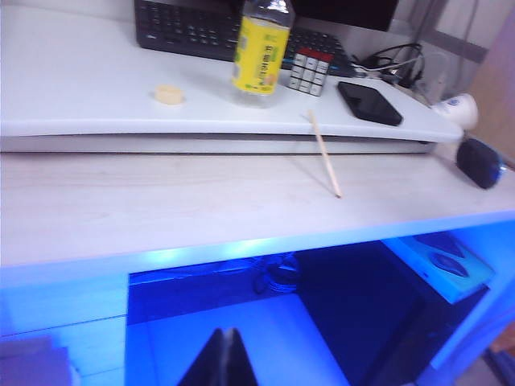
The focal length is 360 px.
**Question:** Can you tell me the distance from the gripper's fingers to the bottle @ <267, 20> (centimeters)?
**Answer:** I estimate 43.7 centimetres.

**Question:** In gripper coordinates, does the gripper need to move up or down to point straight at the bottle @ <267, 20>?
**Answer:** Shift up.

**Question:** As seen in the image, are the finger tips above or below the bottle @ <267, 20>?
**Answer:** The finger tips appear below the bottle @ <267, 20> in the image.

